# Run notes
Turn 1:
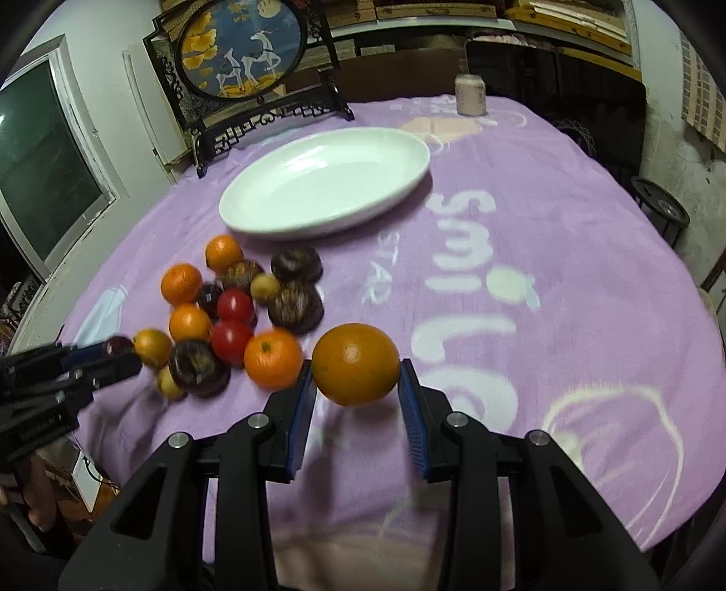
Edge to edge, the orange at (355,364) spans thirty-five millimetres.
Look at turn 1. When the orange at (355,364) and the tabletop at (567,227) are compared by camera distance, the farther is the tabletop.
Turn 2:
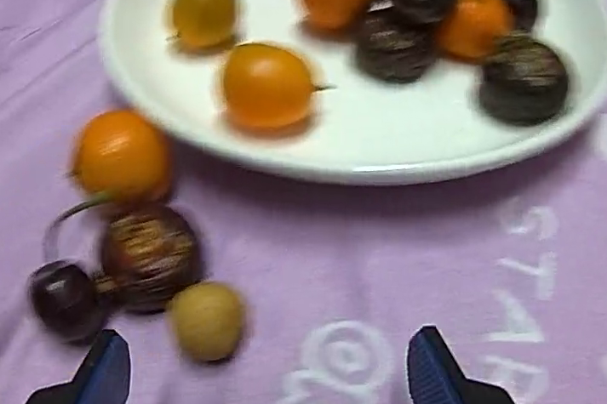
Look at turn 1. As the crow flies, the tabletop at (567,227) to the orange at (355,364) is two hundred thirty-five millimetres.
